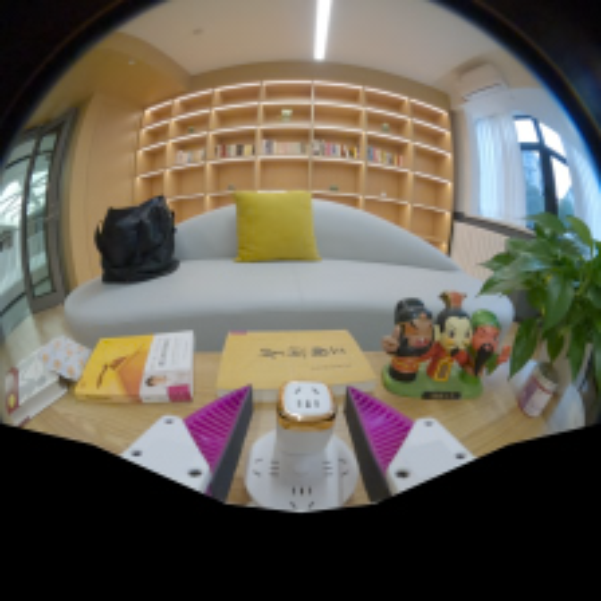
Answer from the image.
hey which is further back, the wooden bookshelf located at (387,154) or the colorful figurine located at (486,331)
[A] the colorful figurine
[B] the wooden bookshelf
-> B
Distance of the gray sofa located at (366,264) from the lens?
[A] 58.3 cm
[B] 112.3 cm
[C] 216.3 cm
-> B
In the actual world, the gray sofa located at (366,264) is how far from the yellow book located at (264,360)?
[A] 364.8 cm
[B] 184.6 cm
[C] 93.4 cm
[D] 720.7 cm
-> C
